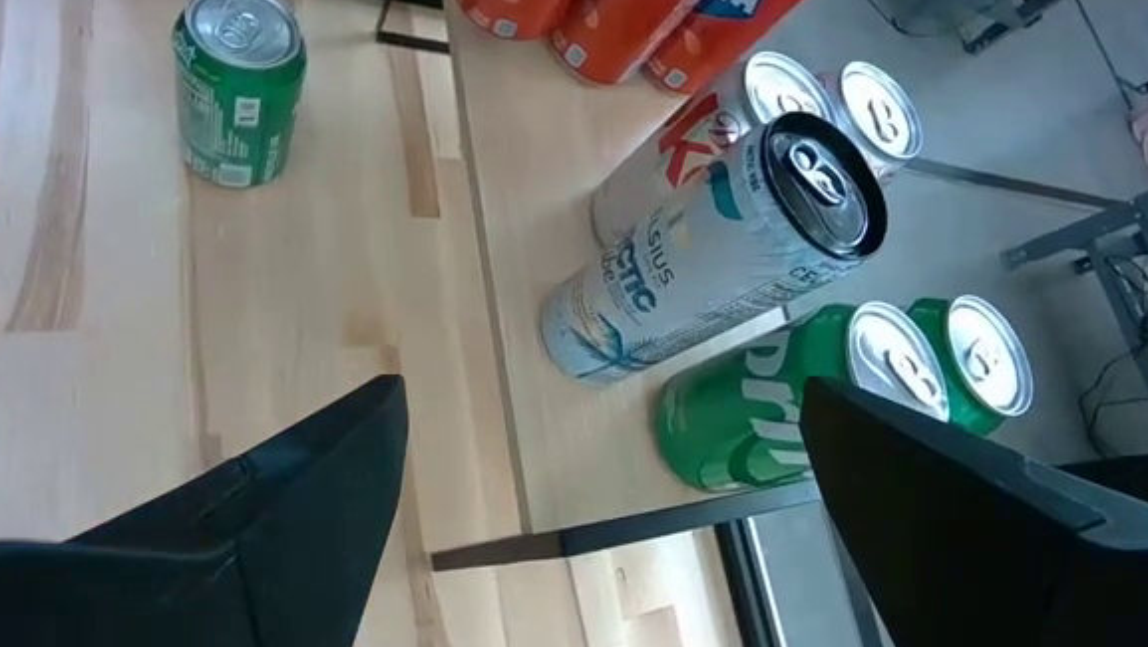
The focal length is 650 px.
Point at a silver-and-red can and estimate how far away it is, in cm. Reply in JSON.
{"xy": [876, 114], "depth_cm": 30.6}
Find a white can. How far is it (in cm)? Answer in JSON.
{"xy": [766, 88], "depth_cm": 27.2}
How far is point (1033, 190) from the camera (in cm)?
282.0
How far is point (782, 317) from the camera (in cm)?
40.2
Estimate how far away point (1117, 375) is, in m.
2.31
